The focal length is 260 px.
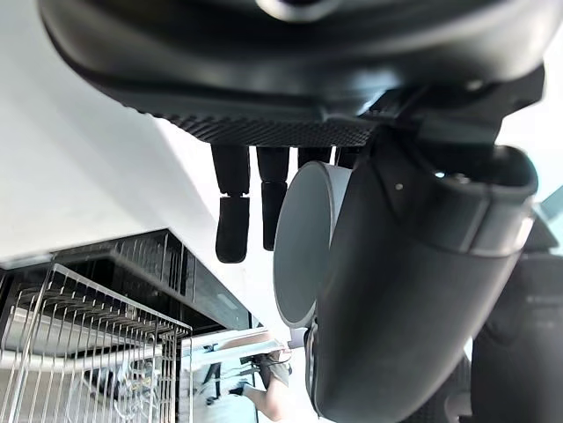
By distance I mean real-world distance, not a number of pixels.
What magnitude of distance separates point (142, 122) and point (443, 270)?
0.203 meters

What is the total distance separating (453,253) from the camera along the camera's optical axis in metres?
0.047

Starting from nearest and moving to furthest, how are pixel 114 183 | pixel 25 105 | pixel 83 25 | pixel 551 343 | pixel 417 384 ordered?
pixel 83 25 < pixel 417 384 < pixel 551 343 < pixel 25 105 < pixel 114 183

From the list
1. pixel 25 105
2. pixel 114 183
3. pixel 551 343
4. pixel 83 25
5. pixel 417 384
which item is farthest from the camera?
pixel 114 183

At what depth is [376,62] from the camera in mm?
41

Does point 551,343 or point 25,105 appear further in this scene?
point 25,105

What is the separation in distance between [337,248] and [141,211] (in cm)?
25.5

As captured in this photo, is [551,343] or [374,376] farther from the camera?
[551,343]

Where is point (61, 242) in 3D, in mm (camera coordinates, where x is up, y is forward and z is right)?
(-20, 281, -252)

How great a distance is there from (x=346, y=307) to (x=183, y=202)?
0.240m

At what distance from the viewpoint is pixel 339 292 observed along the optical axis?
63 millimetres

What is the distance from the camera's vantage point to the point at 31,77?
0.467ft

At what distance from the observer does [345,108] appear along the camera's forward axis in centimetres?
4.9

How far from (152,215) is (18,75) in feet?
0.490

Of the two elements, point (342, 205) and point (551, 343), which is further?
point (551, 343)

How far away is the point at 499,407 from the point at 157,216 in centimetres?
29.4

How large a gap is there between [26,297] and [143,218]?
0.250 metres

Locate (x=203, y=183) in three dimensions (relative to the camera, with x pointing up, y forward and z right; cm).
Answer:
(3.9, 24.7, -8.5)

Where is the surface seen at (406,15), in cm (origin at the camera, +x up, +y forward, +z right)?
(2.8, 3.5, 1.5)

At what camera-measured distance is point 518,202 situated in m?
0.043

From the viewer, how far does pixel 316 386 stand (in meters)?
0.074

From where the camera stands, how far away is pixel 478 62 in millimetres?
40

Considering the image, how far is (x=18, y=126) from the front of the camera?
6.45 inches
